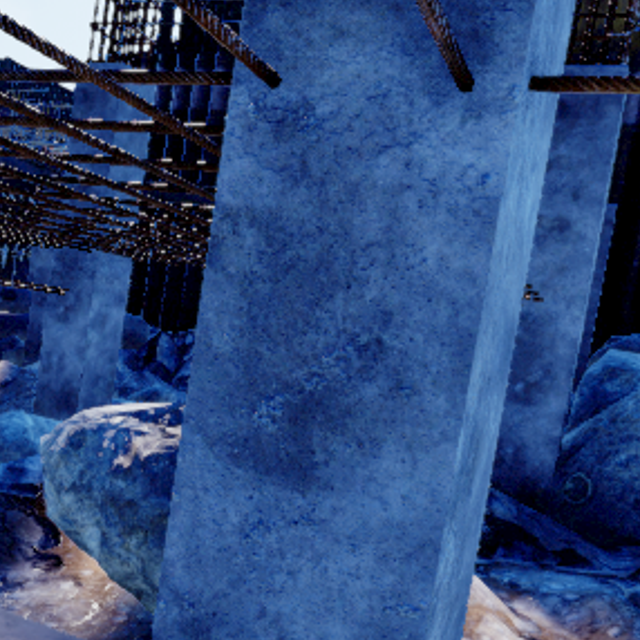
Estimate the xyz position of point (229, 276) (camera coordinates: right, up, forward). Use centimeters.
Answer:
(-20, 9, 155)

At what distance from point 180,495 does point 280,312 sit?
0.47m

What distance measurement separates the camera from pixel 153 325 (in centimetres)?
1544

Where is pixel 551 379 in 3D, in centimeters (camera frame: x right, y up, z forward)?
(195, -53, 605)

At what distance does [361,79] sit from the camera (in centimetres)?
148

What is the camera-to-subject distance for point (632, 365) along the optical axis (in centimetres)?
782

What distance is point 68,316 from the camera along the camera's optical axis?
7944 mm

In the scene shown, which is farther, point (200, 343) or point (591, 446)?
point (591, 446)

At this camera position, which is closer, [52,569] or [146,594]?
[146,594]

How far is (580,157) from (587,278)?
39.6 inches

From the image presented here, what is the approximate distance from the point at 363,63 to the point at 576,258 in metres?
5.02

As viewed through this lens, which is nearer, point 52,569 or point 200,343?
point 200,343

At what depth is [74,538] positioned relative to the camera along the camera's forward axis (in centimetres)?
263

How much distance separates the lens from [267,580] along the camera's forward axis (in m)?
1.47

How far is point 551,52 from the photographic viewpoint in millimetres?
1674

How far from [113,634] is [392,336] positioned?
4.99ft

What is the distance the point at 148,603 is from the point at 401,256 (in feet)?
4.89

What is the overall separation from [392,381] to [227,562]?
0.54 meters

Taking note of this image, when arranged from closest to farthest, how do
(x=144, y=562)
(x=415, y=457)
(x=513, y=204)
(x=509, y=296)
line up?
(x=415, y=457) → (x=513, y=204) → (x=509, y=296) → (x=144, y=562)

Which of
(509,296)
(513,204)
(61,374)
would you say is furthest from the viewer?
(61,374)

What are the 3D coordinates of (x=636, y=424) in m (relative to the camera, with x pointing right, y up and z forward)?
(2.63, -0.89, 5.93)

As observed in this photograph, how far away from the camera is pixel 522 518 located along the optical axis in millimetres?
5729

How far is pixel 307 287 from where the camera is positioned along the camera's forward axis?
1486 millimetres
